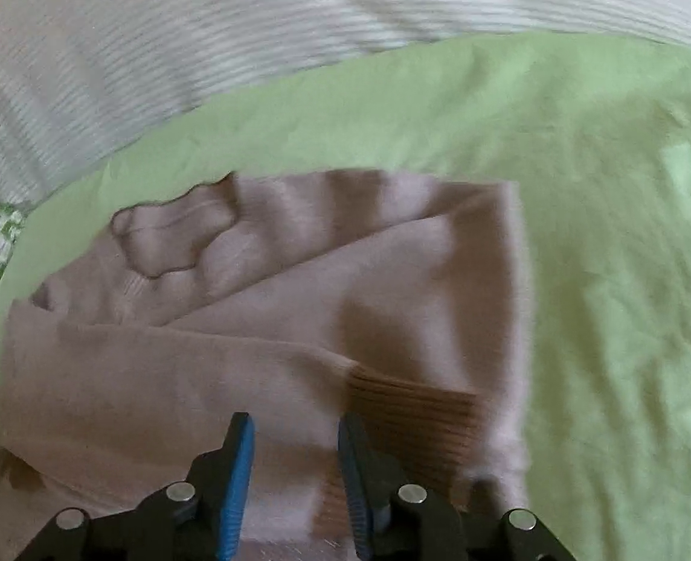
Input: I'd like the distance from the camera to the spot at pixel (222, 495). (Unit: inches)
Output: 2.8 inches
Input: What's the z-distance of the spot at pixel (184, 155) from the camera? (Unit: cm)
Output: 30.8 centimeters
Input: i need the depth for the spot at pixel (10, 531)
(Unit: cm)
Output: 16.1 centimeters
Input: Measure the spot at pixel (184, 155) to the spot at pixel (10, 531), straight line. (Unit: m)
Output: 0.389 meters
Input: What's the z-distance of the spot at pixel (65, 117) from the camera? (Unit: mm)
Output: 294 millimeters
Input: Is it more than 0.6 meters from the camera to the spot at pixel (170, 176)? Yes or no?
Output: no
